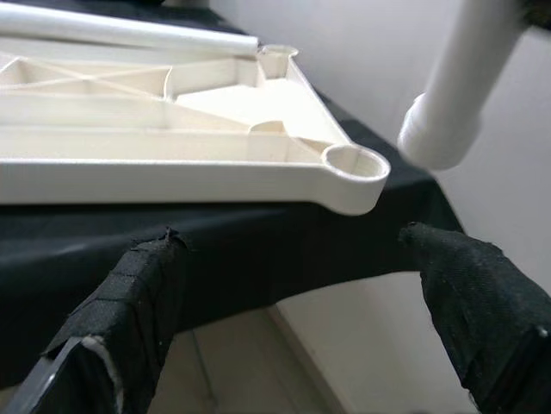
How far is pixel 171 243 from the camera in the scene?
0.301 feet

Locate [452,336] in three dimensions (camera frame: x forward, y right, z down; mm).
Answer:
(78, 39, 30)

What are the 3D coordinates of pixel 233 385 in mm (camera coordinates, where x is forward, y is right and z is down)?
(858, -111, 445)

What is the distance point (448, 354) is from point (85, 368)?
74mm

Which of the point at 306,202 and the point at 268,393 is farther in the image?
the point at 268,393

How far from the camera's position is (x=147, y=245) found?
8.8 cm

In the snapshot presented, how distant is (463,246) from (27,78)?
480 millimetres

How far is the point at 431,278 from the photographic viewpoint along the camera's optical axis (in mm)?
88

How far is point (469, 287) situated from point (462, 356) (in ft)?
0.048

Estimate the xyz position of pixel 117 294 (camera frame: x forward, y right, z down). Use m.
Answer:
(0.068, -0.032, 0.018)

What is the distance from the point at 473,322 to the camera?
0.235 ft

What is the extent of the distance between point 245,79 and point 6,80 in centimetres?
27.4

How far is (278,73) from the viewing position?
0.521 m

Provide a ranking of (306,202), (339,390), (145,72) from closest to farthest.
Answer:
(306,202) < (145,72) < (339,390)

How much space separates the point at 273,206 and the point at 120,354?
21.1cm

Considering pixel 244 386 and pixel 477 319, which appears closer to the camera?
pixel 477 319

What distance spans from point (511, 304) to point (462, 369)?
0.019m

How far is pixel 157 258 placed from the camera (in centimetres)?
8.2

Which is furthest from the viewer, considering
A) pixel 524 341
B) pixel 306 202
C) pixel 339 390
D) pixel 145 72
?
pixel 339 390

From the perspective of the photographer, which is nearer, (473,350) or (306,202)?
(473,350)

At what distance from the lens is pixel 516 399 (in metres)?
0.063

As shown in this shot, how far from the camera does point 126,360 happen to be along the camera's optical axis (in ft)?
0.220

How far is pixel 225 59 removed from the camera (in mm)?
468
